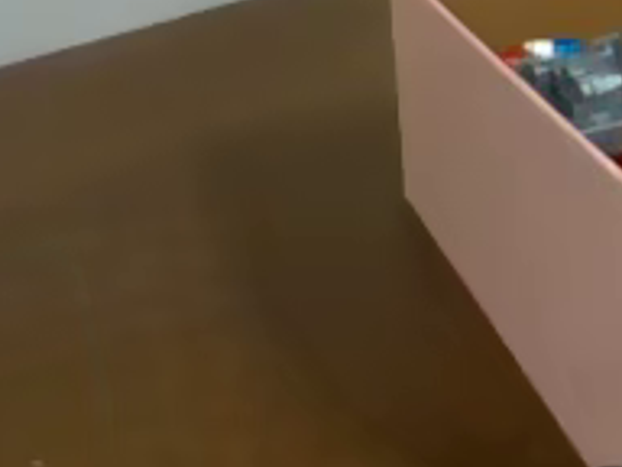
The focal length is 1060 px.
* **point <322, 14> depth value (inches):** 24.2
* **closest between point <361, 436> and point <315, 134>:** point <361, 436>
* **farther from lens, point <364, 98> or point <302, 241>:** point <364, 98>
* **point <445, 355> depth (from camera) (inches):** 14.6
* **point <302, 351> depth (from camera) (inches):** 14.8
